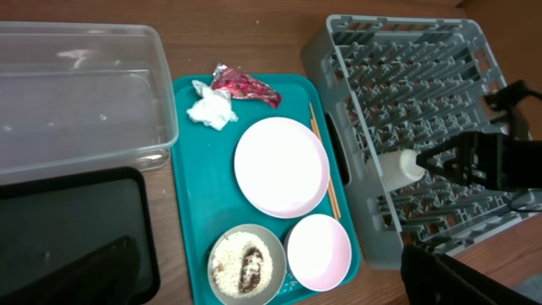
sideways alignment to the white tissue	left 0.106 m
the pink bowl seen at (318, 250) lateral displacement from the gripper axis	right 0.082 m
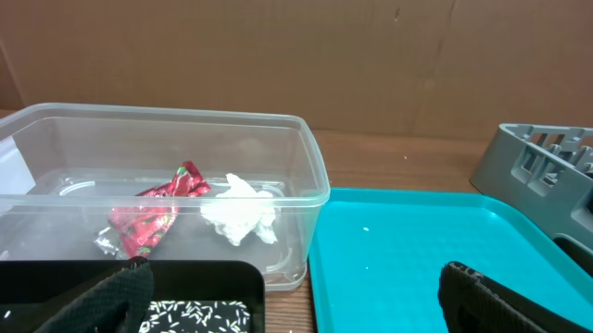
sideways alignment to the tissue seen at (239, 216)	left 0.044 m
